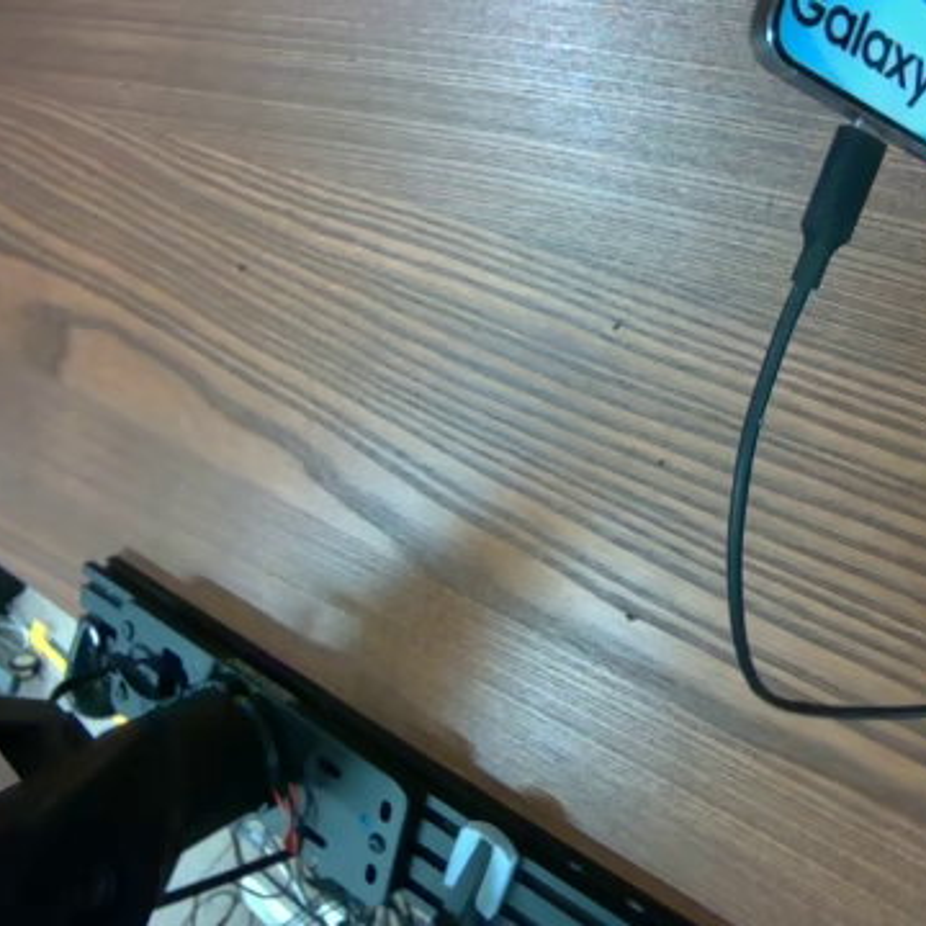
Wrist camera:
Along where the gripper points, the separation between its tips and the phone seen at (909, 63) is 117 mm.
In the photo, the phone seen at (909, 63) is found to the right of the gripper.
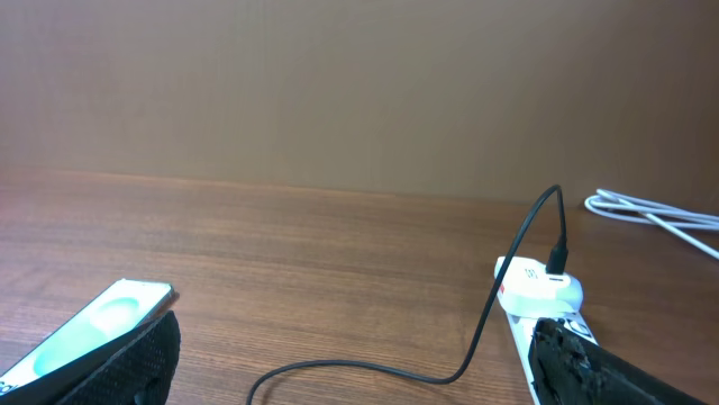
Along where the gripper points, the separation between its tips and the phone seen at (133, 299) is 218 mm.
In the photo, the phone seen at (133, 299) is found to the left of the gripper.
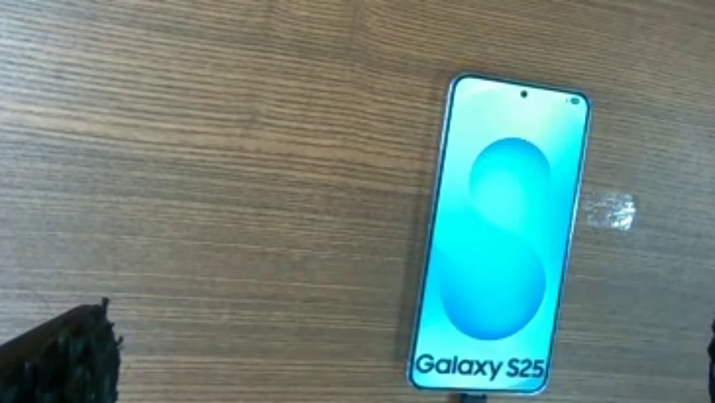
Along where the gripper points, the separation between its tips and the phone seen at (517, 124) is 193 mm.
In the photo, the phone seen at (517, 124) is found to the right of the gripper.
